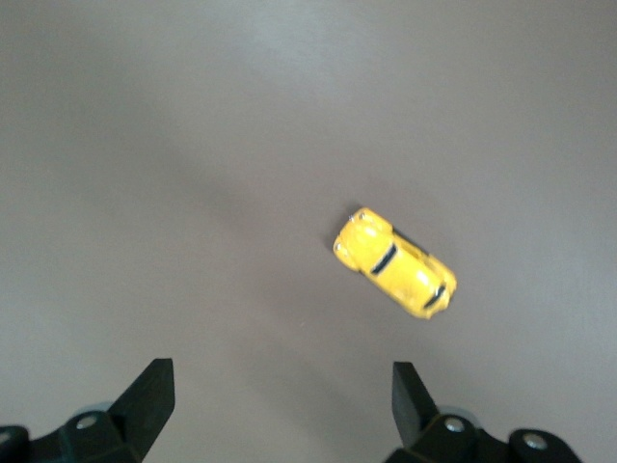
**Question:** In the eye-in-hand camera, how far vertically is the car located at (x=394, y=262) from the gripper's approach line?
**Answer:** It's 0.9 inches up.

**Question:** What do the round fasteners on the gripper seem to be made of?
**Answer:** Shiny metal

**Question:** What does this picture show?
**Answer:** It shows a yellow toy car on a plain grey surface, with two black gripper fingers at the bottom edge.

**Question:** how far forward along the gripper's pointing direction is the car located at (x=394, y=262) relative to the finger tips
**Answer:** The car located at (x=394, y=262) is 4.7 inches ahead.

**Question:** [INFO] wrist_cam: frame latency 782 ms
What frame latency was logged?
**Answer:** 782 ms

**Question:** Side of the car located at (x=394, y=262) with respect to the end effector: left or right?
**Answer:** Right for the car located at (x=394, y=262).

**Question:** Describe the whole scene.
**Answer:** A small yellow toy car sits at an angle on a plain grey surface, seen from above. Two black gripper fingers with round metal fasteners reach in from the bottom corners. The rest of the surface is empty apart from soft shadows and a faint glare.

